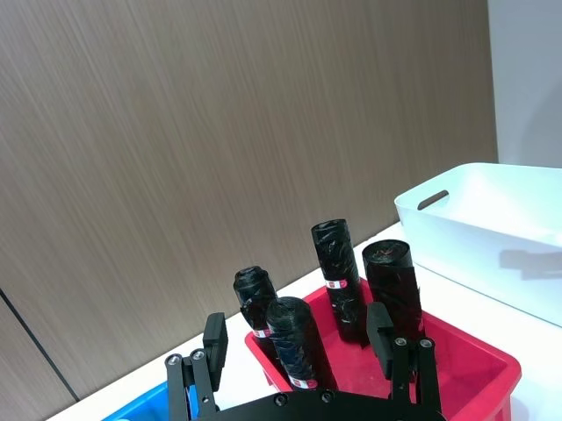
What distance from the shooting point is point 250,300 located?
0.377 m

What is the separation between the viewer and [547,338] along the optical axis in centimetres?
38.2

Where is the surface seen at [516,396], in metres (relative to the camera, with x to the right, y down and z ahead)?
(0.231, 0.189, 0.338)

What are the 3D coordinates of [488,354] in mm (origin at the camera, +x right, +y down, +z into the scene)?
(187, 135, 310)

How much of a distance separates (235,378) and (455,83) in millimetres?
721

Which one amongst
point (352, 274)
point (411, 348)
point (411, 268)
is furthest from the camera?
point (352, 274)

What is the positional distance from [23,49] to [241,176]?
12.72 inches

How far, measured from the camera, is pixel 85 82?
0.451 metres

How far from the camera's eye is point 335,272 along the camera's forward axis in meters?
0.429

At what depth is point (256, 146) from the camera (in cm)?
57.1

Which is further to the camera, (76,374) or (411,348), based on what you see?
(76,374)

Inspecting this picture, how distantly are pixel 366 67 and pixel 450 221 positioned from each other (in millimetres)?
336

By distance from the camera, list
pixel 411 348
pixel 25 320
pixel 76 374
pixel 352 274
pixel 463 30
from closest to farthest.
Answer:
pixel 411 348 → pixel 352 274 → pixel 25 320 → pixel 76 374 → pixel 463 30

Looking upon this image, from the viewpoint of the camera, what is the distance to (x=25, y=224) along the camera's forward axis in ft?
1.472

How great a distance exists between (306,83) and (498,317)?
44.7cm

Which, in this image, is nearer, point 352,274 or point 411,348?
point 411,348

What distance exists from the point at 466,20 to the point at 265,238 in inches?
24.77

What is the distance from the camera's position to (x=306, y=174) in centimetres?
62.2

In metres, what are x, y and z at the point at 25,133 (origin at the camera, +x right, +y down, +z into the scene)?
(-0.324, -0.091, 0.433)

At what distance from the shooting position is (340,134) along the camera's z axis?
2.093 feet

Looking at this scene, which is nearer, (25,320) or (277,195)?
(25,320)

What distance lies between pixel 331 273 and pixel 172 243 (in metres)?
0.256

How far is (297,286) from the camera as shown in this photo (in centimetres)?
64.1
